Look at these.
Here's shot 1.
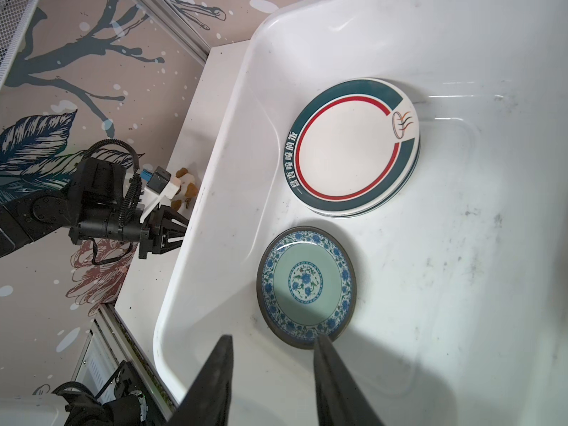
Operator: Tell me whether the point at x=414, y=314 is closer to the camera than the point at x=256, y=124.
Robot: Yes.
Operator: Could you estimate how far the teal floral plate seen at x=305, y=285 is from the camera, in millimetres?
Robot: I'd say 345 mm.
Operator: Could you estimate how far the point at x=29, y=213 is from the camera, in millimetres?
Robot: The camera is 345 mm from the point at x=29, y=213.
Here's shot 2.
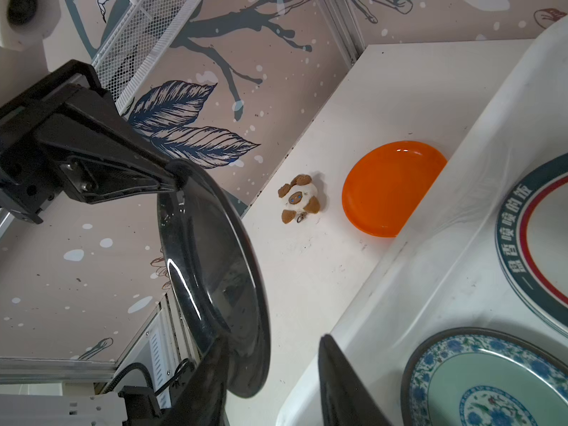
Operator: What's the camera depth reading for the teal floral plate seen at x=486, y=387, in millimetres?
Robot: Roughly 241 mm from the viewpoint.
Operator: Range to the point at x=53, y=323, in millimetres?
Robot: The depth is 523 mm.
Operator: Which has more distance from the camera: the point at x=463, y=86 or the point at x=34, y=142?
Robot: My answer is the point at x=463, y=86.
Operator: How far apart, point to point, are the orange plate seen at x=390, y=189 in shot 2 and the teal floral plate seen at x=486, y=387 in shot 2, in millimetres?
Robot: About 237 mm, straight-line.
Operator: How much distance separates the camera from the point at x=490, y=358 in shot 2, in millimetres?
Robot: I'd estimate 246 mm.
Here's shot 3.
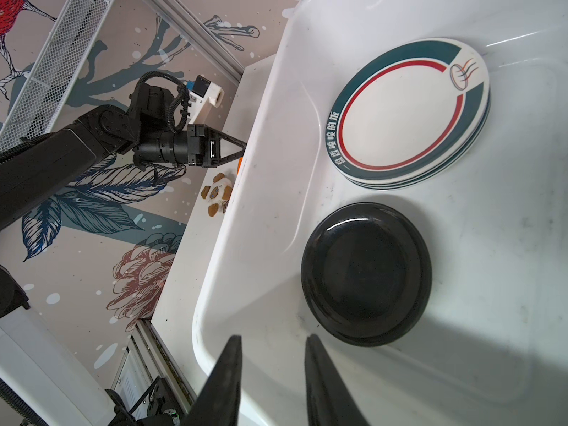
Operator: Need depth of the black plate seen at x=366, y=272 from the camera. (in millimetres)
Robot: It's 289 mm away.
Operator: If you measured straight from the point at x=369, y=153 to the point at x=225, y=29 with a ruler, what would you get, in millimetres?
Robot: Around 536 mm, point to point.
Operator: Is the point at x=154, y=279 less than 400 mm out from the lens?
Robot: No.
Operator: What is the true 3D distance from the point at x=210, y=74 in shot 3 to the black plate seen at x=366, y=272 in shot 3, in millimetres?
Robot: They're about 673 mm apart.
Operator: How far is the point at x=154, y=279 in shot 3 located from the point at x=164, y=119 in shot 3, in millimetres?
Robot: Somewhere around 442 mm.
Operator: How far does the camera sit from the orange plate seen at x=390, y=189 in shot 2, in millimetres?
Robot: About 377 mm from the camera.
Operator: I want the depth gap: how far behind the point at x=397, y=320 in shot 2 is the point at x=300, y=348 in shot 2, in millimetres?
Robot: Approximately 126 mm.
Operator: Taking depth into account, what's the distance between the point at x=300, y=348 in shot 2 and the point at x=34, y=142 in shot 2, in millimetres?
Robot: Around 371 mm, point to point.
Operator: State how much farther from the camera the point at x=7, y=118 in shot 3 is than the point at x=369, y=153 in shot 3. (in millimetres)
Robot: I'd say 80 mm.
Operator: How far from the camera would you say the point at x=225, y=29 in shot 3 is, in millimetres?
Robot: It's 603 mm away.
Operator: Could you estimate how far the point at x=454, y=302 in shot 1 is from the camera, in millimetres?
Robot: Estimated at 257 mm.
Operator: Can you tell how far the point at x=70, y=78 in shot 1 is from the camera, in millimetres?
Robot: About 487 mm from the camera.
